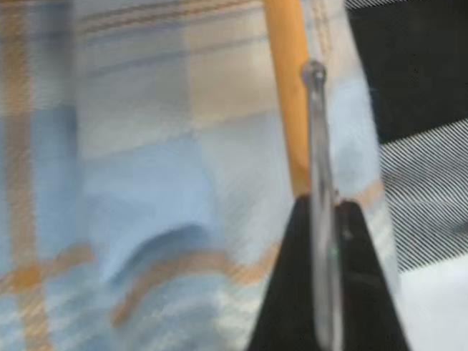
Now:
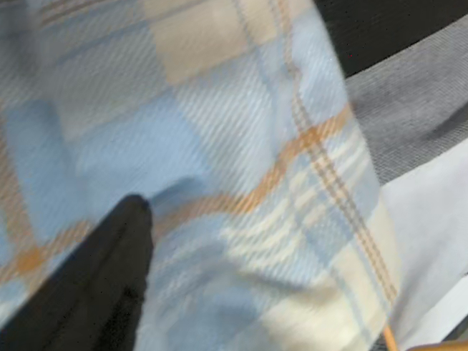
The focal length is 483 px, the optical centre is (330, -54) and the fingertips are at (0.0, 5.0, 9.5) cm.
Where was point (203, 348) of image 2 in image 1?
out of view
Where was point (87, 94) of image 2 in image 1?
[111, 116]
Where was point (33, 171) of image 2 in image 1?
[47, 182]
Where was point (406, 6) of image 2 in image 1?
[457, 79]
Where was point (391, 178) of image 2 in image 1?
[413, 267]
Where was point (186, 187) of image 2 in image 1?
[190, 235]
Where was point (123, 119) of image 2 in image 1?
[141, 151]
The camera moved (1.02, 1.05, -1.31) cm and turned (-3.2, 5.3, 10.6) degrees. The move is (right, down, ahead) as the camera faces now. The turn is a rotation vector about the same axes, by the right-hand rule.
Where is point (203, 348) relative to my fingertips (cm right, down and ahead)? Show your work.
Match in image 1: out of view, so can't triangulate
Estimated depth ≈ 18.1 cm
Right of the camera ≈ -4.8 cm
Down from the camera ≈ 14.2 cm
Offset = (right, down, depth) - fingertips = (-4.8, 14.2, 18.1) - (0.0, 5.0, 9.5) = (-4.8, 9.2, 8.6) cm
Between the fingers? no
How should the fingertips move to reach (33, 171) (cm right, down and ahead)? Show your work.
Match in image 1: (47, 182)
Lens distortion: small
Without the rotation = (47, 182) rotated by (3.2, -5.3, -10.6) degrees = (42, 214)
Parallax in y = 214 - 171 = 43 px
Pixels from centre = 214 - (-54) = 268 px
Depth = (focal length · move down - pixels from centre · move ahead) / parallax = (483 · 1.05 - 268 · (-1.31)) / 43 = (507.15 - (-351.08)) / 43 = 858.23 / 43 = 20.0 cm
Right of the camera ≈ -12.3 cm
Down from the camera ≈ 8.8 cm
Offset = (right, down, depth) - fingertips = (-12.3, 8.8, 20.0) - (0.0, 5.0, 9.5) = (-12.3, 3.8, 10.5) cm
Between the fingers? no
